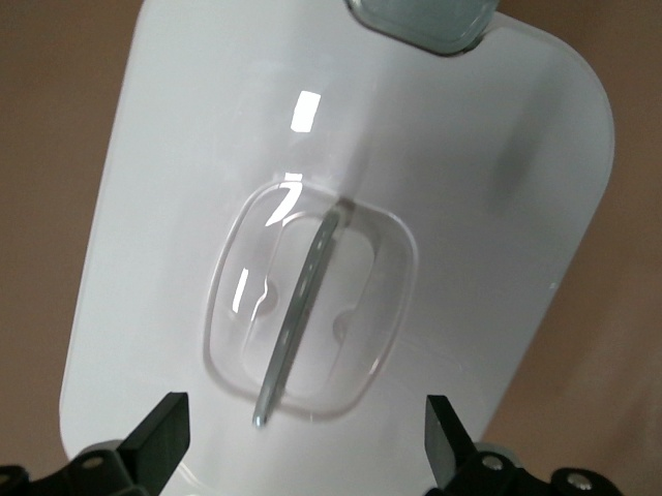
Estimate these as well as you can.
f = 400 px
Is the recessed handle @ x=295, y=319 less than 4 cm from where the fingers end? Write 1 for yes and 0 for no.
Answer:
0
